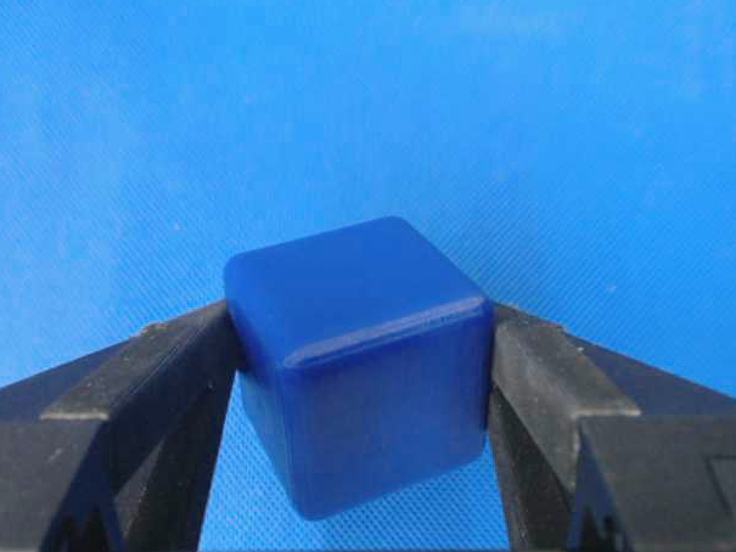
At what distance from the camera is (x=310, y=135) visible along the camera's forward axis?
0.684 ft

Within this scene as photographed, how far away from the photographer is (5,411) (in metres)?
0.092

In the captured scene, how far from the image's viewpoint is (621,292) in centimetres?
19.8

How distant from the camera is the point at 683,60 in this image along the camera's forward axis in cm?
21.4

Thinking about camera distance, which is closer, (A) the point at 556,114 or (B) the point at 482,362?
(B) the point at 482,362

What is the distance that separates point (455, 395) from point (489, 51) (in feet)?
0.391

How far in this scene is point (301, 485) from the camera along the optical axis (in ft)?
0.418

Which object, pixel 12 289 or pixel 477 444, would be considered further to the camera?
pixel 12 289

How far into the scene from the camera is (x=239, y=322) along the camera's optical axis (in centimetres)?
14.0

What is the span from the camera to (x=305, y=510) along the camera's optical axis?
132mm

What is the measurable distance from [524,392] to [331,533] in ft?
0.266

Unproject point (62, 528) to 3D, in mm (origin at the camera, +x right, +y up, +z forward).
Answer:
(-31, -26, 79)

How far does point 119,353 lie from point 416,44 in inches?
5.24

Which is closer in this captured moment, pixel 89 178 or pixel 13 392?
pixel 13 392

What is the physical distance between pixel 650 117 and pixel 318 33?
9.1cm

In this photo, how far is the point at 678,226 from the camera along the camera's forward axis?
0.203 m

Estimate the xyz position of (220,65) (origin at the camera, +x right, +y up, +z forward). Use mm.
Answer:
(-40, 57, 213)

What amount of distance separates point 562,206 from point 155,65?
0.114 metres

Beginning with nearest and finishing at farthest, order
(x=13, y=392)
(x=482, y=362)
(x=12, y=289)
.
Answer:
(x=13, y=392), (x=482, y=362), (x=12, y=289)

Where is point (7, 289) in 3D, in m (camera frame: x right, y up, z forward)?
(-0.091, -0.004, 0.198)

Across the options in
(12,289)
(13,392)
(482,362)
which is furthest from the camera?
(12,289)

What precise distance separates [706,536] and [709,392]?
3.0cm

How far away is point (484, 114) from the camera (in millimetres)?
210
